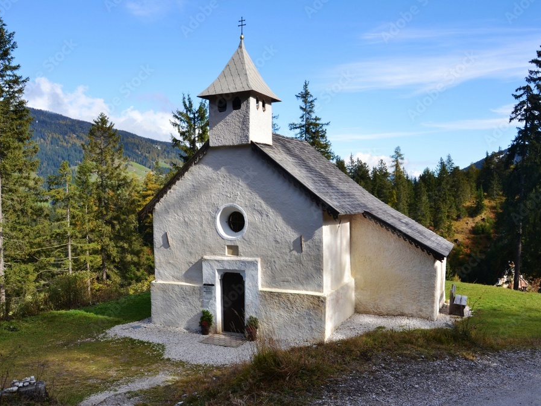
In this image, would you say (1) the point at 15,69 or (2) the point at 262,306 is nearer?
(2) the point at 262,306

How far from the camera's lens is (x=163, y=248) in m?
14.1

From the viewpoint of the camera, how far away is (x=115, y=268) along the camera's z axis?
3476cm

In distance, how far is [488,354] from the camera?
9328mm

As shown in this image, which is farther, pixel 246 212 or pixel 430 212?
pixel 430 212

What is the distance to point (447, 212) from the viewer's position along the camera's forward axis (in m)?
50.2

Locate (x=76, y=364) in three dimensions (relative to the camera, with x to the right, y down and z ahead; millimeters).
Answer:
(-5326, 4449, 10810)

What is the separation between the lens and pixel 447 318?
1334cm

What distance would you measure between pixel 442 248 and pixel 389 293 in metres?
2.65

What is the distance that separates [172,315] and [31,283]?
1375 cm

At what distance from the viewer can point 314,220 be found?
11.9m

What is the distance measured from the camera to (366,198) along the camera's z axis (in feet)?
54.0

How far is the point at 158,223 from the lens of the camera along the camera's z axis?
562 inches

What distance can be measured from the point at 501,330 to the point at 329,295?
541cm

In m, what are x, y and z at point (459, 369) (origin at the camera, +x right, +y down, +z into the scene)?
(4.08, 3.59, 8.31)

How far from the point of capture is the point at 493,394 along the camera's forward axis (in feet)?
23.9

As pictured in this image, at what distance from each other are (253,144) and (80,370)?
803cm

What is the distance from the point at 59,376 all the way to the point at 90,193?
24.4 metres

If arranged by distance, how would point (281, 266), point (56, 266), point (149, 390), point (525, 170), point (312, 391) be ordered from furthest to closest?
point (56, 266)
point (525, 170)
point (281, 266)
point (149, 390)
point (312, 391)

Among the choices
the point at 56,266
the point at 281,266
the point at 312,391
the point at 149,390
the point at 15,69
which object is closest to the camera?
the point at 312,391

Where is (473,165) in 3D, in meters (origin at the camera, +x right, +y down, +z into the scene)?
(39.99, -7.38, 76.04)

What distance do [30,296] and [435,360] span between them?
70.9 ft

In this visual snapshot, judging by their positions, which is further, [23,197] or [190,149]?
[190,149]
